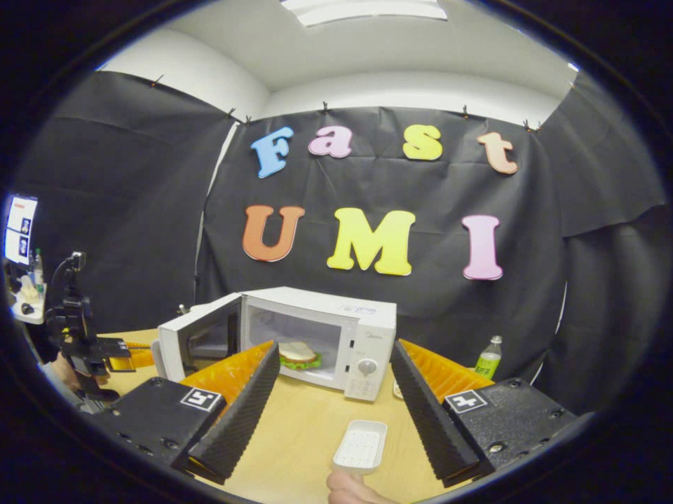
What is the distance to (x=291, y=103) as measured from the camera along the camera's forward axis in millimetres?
1144

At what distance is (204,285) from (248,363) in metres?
1.097

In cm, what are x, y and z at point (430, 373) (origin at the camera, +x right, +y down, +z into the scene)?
(5.2, 7.4, 9.7)

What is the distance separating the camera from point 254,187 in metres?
1.049

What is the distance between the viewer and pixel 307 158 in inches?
40.71

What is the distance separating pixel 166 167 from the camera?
0.929 m

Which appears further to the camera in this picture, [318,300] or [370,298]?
[370,298]

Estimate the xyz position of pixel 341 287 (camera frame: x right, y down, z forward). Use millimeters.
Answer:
(19, 161, 891)

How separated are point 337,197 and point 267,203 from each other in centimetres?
34.3

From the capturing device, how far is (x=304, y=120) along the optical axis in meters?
1.060

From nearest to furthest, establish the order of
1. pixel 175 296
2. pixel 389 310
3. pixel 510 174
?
pixel 389 310
pixel 510 174
pixel 175 296

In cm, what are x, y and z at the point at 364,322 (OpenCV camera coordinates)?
(5.8, 16.6, 44.6)

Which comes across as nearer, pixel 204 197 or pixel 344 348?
pixel 344 348

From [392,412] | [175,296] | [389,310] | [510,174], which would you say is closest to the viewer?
[392,412]

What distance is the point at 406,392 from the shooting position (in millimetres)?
101

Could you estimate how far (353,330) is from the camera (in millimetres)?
468

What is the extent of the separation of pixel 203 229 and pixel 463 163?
1320 millimetres

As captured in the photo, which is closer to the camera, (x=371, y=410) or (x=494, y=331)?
(x=371, y=410)

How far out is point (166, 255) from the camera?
93.8cm

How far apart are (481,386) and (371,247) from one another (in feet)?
2.694

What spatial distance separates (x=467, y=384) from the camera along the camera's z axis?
0.076 meters

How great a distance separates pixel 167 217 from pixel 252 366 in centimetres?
123.2

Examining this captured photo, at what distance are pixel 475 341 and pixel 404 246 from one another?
51.0 centimetres
